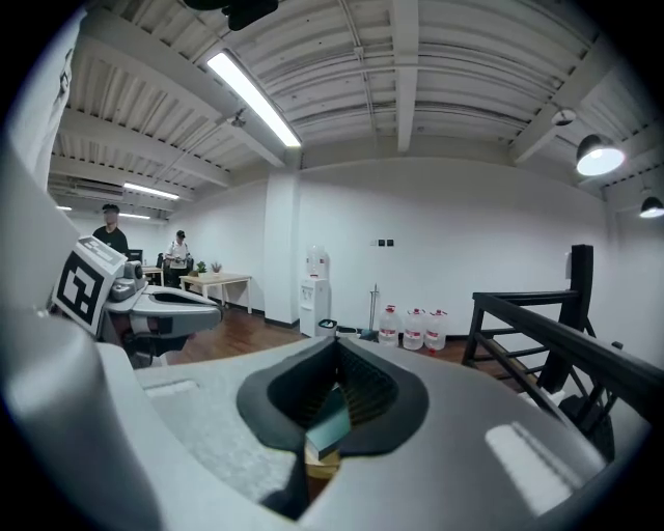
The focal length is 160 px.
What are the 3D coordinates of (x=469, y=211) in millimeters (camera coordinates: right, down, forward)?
(1669, -656, 1585)

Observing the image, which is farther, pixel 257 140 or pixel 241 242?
pixel 241 242

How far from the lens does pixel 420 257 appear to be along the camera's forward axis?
180.8 cm

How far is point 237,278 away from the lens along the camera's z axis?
2.284 m

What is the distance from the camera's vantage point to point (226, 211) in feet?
8.758

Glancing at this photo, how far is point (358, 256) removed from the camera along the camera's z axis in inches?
80.14

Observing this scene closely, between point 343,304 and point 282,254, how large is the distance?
1.111 m

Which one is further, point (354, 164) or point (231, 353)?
point (354, 164)

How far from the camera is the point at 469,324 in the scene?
1613 millimetres

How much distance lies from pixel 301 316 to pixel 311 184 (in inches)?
75.72

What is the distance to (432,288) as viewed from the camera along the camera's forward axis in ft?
5.809

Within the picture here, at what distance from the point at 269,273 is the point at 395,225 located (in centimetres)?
190.0

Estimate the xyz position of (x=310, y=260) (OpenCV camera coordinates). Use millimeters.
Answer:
(-353, -21, 1970)

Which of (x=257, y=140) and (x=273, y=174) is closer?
(x=257, y=140)

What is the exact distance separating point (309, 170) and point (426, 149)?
5.573ft

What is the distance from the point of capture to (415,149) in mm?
1705

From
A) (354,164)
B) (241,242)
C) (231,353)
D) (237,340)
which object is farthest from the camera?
(241,242)

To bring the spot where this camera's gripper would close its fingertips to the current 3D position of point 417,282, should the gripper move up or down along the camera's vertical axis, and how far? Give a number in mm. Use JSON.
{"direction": "down", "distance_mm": 201}

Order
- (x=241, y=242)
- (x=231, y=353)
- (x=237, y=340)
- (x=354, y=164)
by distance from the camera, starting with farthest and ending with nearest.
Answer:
(x=241, y=242) → (x=354, y=164) → (x=237, y=340) → (x=231, y=353)

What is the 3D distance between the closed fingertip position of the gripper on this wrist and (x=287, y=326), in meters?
2.358

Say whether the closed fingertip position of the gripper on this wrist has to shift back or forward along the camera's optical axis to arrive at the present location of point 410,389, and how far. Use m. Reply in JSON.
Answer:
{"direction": "back", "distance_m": 0.054}

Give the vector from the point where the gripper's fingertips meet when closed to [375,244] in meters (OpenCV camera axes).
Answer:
(0.482, -0.289, 1.863)

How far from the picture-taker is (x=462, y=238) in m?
1.637

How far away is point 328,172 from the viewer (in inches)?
81.98

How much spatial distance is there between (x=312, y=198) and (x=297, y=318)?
1813 millimetres

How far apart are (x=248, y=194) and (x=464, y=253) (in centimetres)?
351.7

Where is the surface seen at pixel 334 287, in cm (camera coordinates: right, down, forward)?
(-5.1, 35.3, 214.0)
